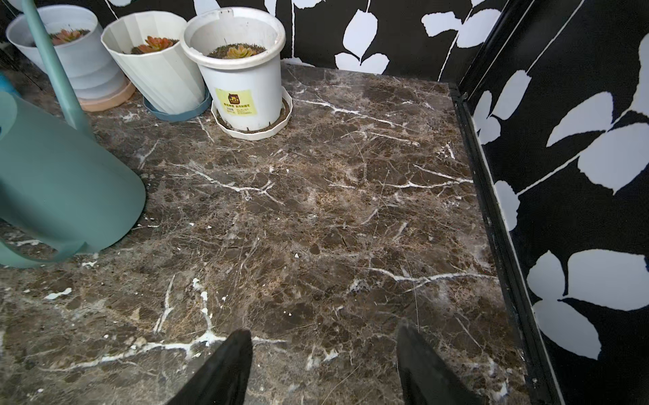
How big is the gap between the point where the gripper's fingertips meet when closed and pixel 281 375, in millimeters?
242

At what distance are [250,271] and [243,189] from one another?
0.463 ft

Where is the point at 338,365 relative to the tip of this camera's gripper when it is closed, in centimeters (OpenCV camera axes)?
(2.2, 13.8, 19.7)

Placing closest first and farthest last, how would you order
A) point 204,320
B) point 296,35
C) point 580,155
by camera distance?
1. point 204,320
2. point 580,155
3. point 296,35

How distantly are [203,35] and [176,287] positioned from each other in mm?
403

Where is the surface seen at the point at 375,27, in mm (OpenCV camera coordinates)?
(128, -399, 537)

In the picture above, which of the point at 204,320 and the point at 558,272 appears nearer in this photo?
the point at 204,320

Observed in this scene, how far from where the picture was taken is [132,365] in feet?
0.913

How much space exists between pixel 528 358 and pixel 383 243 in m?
0.243

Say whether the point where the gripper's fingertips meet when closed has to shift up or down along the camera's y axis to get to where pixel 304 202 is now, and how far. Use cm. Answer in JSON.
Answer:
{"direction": "up", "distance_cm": 6.0}

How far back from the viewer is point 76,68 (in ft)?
1.319

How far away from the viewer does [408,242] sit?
37.7cm

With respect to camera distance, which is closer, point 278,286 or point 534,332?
point 278,286

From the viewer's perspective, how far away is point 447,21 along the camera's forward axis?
1.689 feet

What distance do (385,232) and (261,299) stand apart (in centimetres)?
21.9

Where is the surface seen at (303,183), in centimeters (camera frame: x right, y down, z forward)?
(-3.3, -4.2, 41.9)

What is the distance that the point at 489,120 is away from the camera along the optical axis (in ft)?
1.767

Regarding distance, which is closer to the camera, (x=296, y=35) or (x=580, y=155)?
(x=580, y=155)

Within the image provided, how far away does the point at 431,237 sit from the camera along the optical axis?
0.384 metres

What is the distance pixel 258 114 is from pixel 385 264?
34.3 centimetres

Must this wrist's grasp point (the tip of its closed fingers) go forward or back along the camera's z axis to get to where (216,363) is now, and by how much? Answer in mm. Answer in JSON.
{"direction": "back", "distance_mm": 25}

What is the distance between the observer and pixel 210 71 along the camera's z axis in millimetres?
364

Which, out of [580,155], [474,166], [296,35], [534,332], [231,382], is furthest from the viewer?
[296,35]

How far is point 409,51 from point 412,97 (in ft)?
0.381

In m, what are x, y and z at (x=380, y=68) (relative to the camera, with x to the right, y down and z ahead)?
(0.158, -0.350, 0.610)

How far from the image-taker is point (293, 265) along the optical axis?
348mm

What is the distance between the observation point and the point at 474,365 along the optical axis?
0.989 ft
